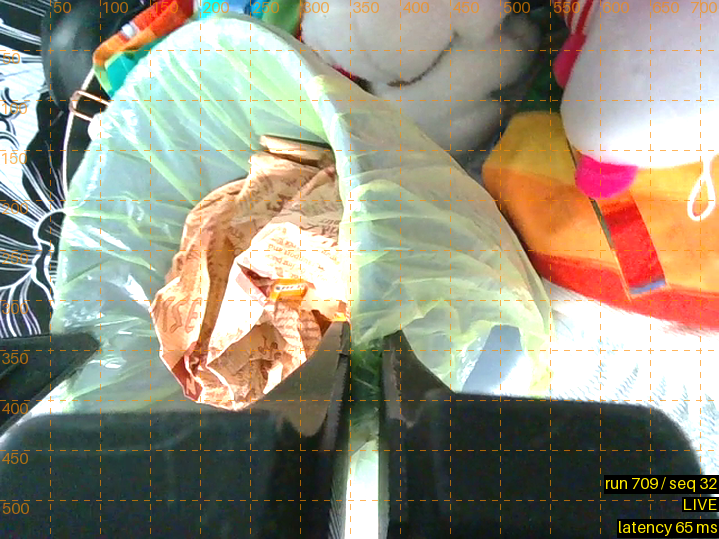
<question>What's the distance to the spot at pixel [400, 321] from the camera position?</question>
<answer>14 centimetres</answer>
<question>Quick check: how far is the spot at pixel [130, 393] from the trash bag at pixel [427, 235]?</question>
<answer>23 centimetres</answer>
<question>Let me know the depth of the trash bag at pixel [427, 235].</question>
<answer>15 centimetres</answer>
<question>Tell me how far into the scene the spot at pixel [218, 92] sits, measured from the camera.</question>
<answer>26 centimetres</answer>
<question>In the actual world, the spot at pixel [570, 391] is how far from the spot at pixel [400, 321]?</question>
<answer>27 centimetres</answer>
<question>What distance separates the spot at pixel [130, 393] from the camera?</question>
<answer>28 centimetres</answer>
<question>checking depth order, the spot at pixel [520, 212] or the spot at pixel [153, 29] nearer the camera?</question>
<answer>The spot at pixel [520, 212]</answer>
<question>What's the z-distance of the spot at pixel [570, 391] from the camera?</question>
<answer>34 centimetres</answer>
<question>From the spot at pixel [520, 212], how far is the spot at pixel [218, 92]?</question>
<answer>23 centimetres</answer>
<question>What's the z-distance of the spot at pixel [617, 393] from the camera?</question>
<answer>32 centimetres</answer>
